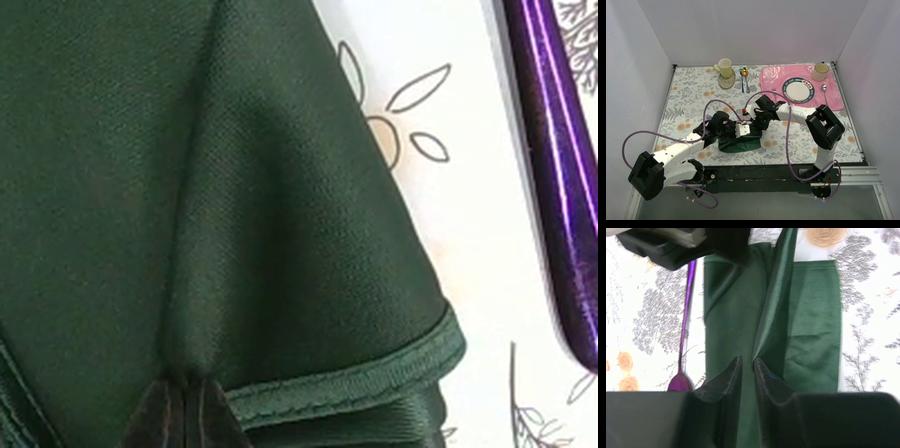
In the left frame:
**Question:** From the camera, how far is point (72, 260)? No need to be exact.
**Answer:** 14 cm

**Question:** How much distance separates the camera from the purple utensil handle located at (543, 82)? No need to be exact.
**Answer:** 14 cm

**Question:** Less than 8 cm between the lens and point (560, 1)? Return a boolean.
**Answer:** false

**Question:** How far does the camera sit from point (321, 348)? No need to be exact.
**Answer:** 14 cm

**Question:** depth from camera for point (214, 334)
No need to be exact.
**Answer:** 14 cm

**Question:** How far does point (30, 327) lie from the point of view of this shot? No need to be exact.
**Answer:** 14 cm

